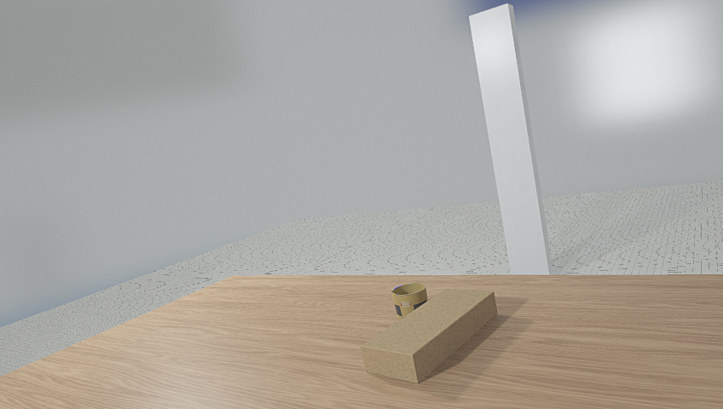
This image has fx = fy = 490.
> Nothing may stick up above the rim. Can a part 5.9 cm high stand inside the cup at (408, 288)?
no
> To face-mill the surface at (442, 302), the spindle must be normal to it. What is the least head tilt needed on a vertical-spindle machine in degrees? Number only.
0
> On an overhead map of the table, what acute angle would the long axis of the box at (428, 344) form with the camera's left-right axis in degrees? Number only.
49
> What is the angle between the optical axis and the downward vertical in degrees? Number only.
83
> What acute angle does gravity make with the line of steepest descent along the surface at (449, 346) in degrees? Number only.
0
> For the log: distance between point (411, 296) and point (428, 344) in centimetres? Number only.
14.0
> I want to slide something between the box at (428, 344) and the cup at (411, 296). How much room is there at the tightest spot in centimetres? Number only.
2.0
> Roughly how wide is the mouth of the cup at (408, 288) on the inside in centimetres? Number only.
4.2
